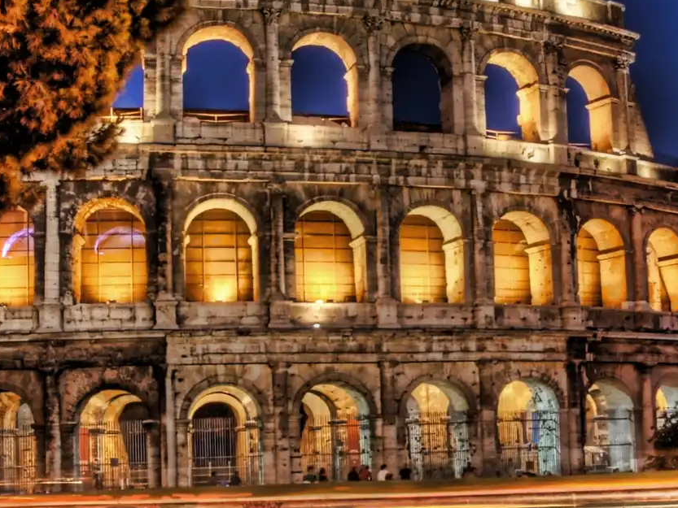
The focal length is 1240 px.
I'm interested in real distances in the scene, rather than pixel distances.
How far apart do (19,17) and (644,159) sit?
94.8 feet

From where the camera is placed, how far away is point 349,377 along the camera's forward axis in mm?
33632

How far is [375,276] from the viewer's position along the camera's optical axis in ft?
113

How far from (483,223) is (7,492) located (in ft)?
47.6

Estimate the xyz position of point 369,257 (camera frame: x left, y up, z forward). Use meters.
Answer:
(-0.87, -0.09, 34.55)

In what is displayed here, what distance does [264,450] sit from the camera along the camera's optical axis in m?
33.0

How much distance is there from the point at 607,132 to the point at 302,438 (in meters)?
13.6

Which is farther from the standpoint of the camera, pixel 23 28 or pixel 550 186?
pixel 550 186

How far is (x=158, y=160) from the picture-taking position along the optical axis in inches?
1331

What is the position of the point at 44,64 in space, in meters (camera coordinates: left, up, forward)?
(2.96, 1.92, 13.36)

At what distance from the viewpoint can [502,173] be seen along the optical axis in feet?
116

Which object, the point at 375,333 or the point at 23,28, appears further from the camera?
the point at 375,333

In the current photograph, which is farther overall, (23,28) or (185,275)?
(185,275)

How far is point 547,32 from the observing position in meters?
37.3

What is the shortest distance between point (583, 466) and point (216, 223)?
12498 millimetres

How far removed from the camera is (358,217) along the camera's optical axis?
34.7 meters

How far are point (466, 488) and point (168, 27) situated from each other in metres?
14.2

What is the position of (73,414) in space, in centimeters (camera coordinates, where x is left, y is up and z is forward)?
(683, -420, 3343)

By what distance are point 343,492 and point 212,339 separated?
7959mm

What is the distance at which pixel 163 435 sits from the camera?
32817mm

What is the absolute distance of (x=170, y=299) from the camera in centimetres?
3333
